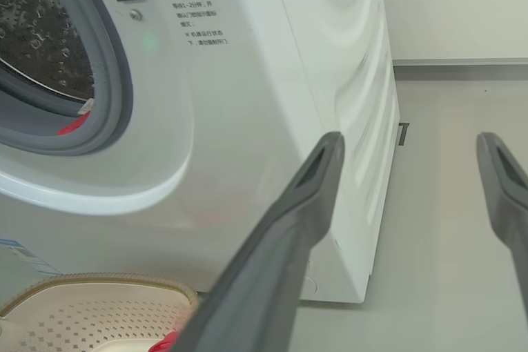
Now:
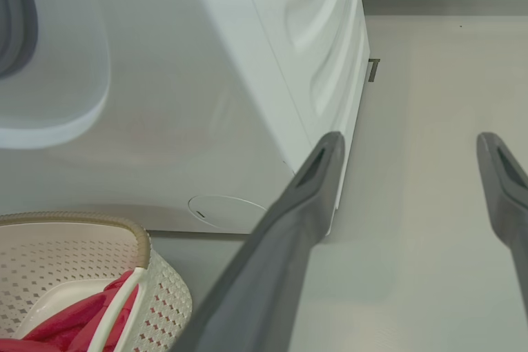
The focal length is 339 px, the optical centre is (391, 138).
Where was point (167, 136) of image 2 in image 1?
[227, 208]
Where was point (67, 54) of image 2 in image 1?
[152, 139]
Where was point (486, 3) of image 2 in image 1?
[509, 69]
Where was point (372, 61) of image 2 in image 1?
[402, 124]
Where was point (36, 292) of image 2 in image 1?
[84, 349]
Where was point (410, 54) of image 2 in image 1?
[438, 118]
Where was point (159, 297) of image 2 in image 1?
out of view
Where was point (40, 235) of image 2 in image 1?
[98, 294]
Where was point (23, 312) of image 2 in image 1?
out of view
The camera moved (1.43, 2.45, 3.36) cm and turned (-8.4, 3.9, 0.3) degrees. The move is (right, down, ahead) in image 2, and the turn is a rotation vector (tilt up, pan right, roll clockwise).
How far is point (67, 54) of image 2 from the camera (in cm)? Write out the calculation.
In image 1: (152, 139)
Lens distortion: too large to triangulate
Depth ≈ 27.5 cm
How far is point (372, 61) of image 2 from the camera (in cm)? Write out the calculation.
In image 1: (402, 124)
Lens distortion: small
Corrected for the turn = (402, 124) rotated by (8.4, -3.9, -0.3) degrees = (379, 74)
Parallax in y = 74 − 61 = 13 px
Pixels from centre = 74 − 138 = -64 px
Depth = (focal length × move down − pixels from centre × move ahead) / parallax = (339 × 2.45 − (-64) × 3.36) / 13 = (830.55 − (-215.04)) / 13 = 1045.59 / 13 = 80.4 cm
